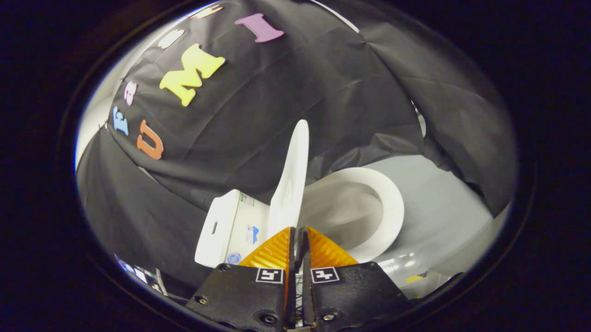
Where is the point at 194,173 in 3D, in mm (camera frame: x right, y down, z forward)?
(-857, 47, 984)

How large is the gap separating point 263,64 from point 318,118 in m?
0.48

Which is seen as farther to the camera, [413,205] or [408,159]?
[408,159]

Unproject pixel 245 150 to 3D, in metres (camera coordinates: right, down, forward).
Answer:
(-0.350, -0.134, 0.917)

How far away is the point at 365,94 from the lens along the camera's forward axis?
0.66 meters

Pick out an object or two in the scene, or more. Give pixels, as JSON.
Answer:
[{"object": "open bowl", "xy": [388, 207]}, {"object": "tank", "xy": [230, 226]}, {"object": "lid", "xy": [291, 177]}]

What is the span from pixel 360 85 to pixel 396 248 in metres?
0.90

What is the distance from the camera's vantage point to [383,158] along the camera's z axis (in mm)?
828

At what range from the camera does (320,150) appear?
3.166 feet

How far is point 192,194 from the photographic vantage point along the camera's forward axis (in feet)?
3.64

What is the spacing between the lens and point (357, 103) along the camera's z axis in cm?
71.9

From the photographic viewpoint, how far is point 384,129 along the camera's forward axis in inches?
30.61

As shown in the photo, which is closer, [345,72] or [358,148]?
[345,72]

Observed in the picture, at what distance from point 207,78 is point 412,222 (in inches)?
51.28

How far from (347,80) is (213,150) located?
97.1cm

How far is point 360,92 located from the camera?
0.66 m

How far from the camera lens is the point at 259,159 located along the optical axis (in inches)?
38.48

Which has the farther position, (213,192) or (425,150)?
(213,192)
